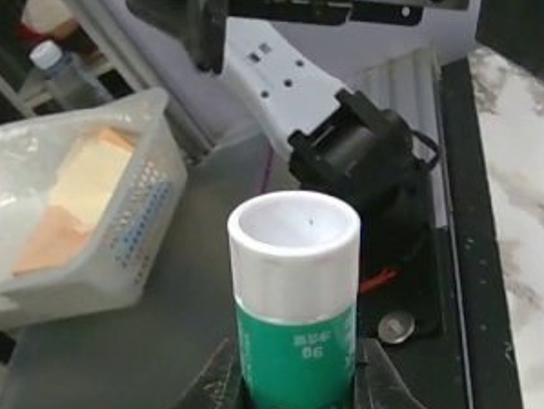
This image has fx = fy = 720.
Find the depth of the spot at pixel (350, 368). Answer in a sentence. The distance from the camera to the spot at pixel (350, 368) is 0.113 m.
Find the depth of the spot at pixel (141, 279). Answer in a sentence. The distance from the camera to the spot at pixel (141, 279) is 0.754 m.
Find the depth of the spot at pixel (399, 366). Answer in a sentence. The distance from the camera to the spot at pixel (399, 366) is 0.522 m.
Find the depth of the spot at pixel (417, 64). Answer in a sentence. The distance from the camera to the spot at pixel (417, 64) is 0.785 m.
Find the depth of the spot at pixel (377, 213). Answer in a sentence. The distance from the camera to the spot at pixel (377, 213) is 0.545 m.
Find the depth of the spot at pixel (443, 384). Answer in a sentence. The distance from the camera to the spot at pixel (443, 384) is 0.491 m.
